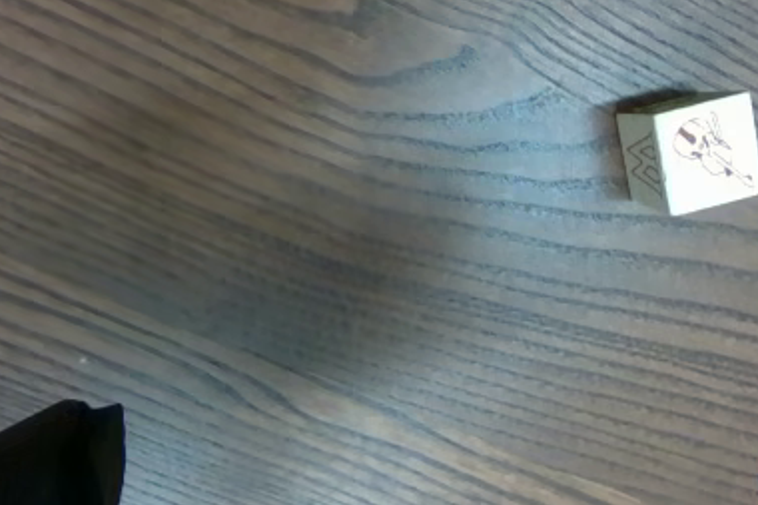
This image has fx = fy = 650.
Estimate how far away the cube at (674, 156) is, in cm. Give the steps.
Actual size ≈ 3.8 cm
Edges: (627, 165), (756, 142)
Apparent size = √((756 − 627)² + (165 − 142)²) = 131 px
Depth = focal length × actual size ÷ apparent size = 650 × 3.8 ÷ 131 = 18.9 cm
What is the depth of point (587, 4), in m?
0.209
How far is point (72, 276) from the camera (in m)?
0.206
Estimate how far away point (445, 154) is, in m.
0.212
